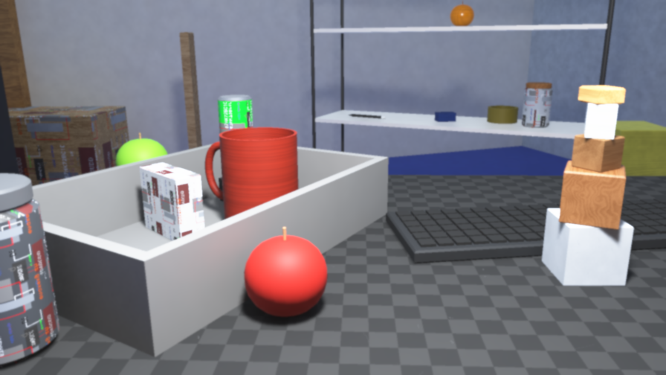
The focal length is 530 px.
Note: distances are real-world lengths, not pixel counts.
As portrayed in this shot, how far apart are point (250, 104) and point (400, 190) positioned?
26.9 cm

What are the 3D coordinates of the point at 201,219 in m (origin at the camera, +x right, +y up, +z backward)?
(-0.147, -0.035, -0.597)

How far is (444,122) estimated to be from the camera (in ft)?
5.793

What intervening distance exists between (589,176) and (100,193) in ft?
1.682

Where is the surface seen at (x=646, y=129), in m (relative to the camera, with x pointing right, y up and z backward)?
(1.440, 0.265, -2.458)

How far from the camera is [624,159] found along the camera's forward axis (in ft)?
8.157

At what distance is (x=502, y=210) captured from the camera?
65.9 cm

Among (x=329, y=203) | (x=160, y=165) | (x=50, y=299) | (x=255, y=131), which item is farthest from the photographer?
(x=255, y=131)

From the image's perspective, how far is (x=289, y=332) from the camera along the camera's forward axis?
41.7cm

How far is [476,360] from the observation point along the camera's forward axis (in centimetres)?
37.9

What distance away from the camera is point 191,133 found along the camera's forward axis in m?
2.047

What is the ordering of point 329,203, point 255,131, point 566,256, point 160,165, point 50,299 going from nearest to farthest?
point 50,299 → point 566,256 → point 329,203 → point 160,165 → point 255,131

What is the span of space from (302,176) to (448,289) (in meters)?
0.313

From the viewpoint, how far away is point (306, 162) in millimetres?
732

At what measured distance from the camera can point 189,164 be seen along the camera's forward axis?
2.374ft

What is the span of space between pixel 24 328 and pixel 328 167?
419 mm

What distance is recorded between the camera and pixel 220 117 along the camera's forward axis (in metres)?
0.835

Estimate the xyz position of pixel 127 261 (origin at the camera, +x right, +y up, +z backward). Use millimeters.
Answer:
(-145, -52, -377)

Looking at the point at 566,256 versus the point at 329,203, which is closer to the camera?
the point at 566,256

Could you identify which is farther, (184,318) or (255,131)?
(255,131)

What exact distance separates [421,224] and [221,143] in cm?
24.6

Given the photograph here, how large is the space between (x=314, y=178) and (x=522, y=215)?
273 mm

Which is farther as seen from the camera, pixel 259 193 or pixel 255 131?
pixel 255 131
